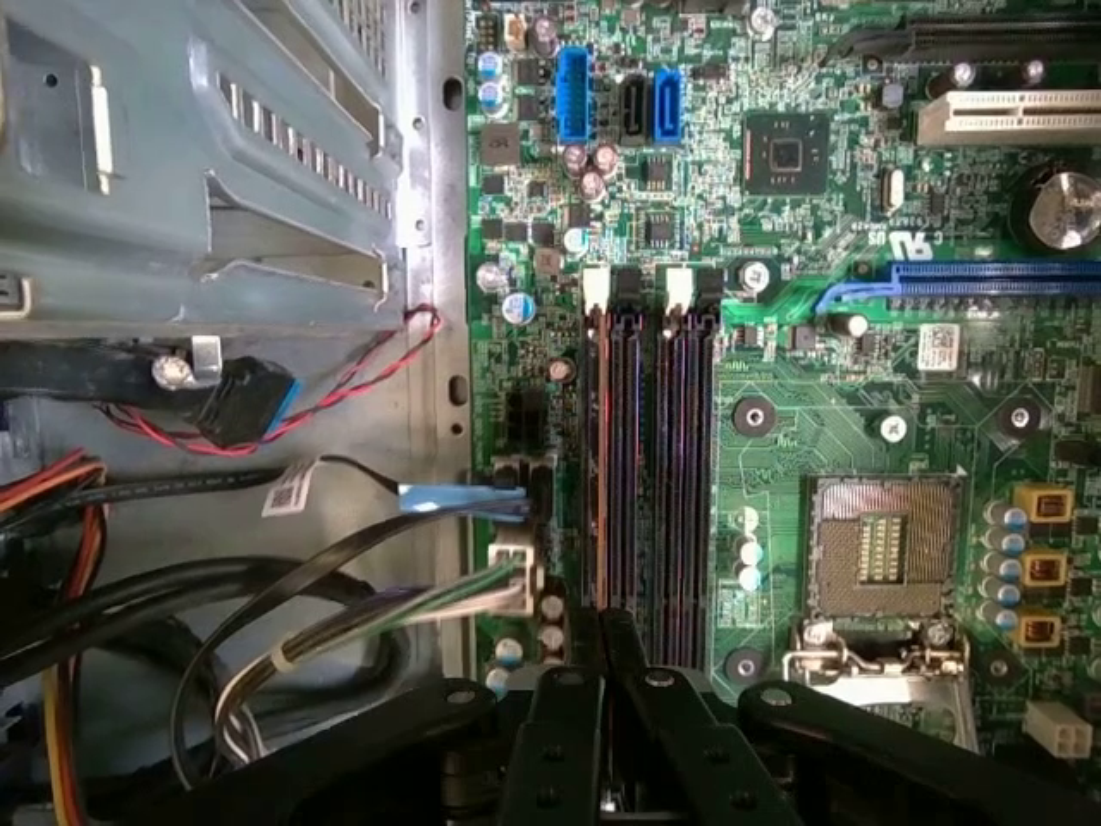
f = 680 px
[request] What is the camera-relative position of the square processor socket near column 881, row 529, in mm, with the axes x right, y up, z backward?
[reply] (95, -31, -195)
